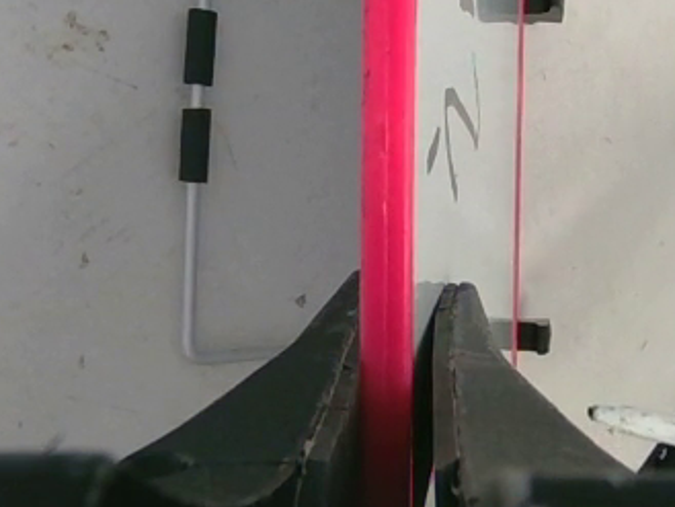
Question: camera-to-surface at (261, 341) minus camera-to-surface at (577, 483) (centimetres)? Format: JSON
Answer: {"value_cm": 31.3}

Question: Give me the range from the camera to the surface at (598, 48). Give it in centimetres. Format: JSON
Answer: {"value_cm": 43.8}

Question: Which object lies further away from the lens, the surface at (554, 300) or the surface at (251, 93)? Format: JSON
Answer: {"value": "surface at (554, 300)"}

